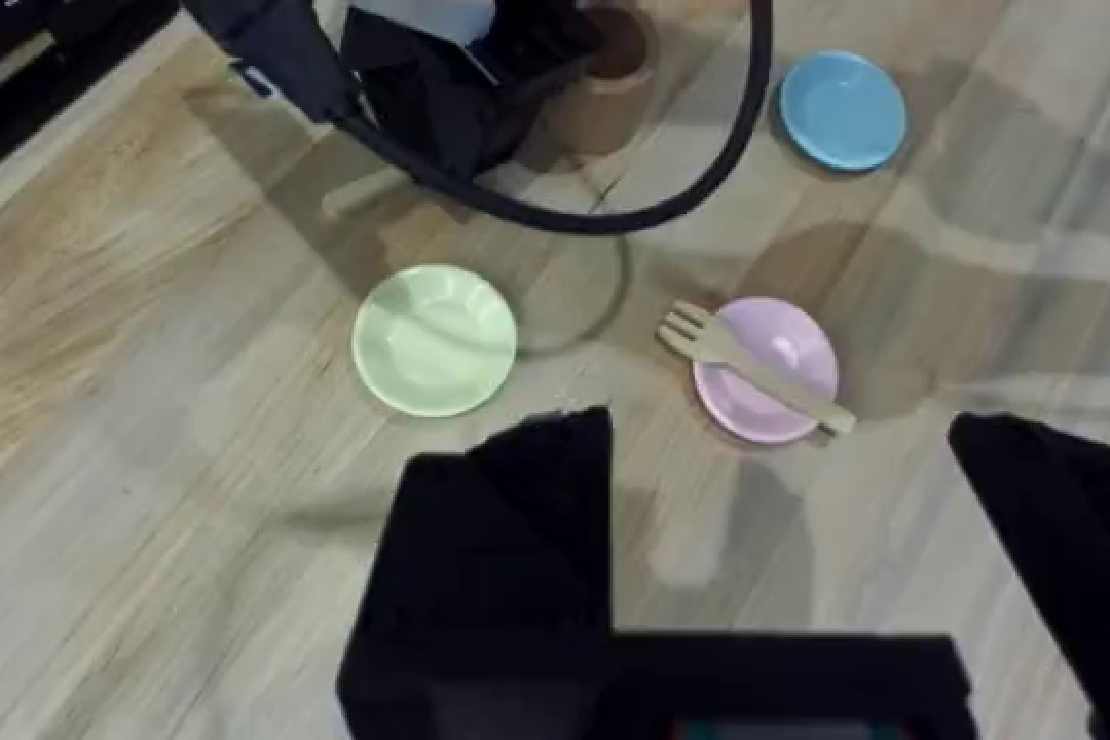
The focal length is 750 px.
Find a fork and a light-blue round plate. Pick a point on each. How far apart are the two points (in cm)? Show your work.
Fork: pixel (695, 331), depth ≈ 38.7 cm
Light-blue round plate: pixel (841, 99), depth ≈ 45.3 cm
Difference in the image plane ≈ 17.3 cm
Depth difference = 45.3 - 38.7 = 6.6 cm
Total distance = √(difference in the image plane² + depth difference²) = √(17.3² + 6.6²) = 18.5 cm
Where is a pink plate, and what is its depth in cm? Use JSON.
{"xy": [773, 327], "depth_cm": 40.5}
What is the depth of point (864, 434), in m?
0.406
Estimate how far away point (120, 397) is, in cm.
35.2
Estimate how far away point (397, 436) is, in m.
0.367
